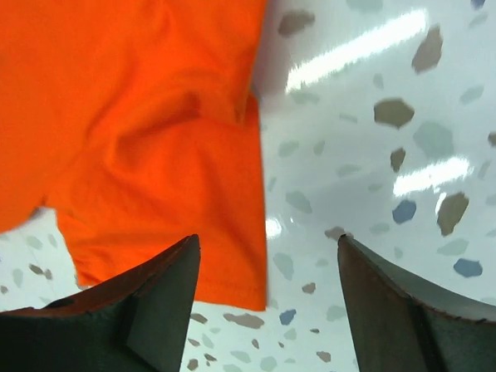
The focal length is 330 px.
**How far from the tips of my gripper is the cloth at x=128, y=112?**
My estimate: 129 millimeters.

